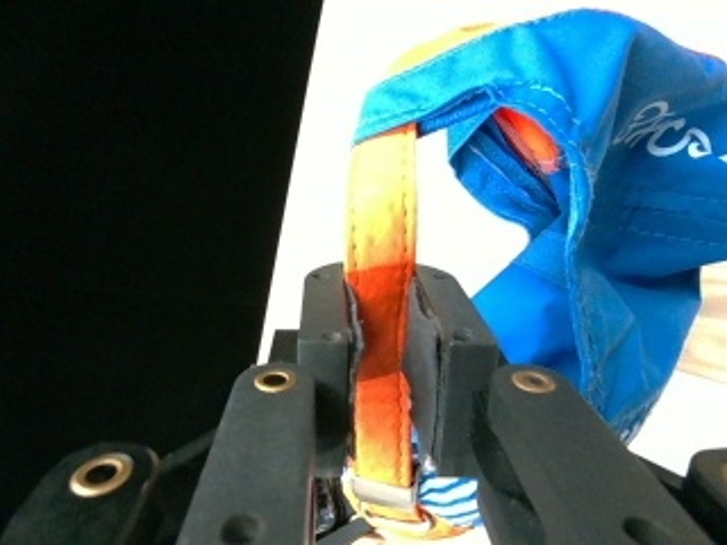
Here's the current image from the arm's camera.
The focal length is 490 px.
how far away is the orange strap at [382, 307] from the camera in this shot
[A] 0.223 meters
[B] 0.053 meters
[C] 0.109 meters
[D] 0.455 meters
[C]
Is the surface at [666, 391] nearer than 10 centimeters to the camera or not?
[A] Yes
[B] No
[B]
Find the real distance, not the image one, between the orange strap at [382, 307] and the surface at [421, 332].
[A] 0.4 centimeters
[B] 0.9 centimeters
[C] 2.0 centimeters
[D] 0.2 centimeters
[C]
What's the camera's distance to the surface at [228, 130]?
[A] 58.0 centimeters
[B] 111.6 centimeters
[B]
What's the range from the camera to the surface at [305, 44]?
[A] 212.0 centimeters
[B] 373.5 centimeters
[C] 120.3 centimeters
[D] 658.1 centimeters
[C]
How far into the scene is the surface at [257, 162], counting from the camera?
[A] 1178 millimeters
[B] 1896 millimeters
[A]
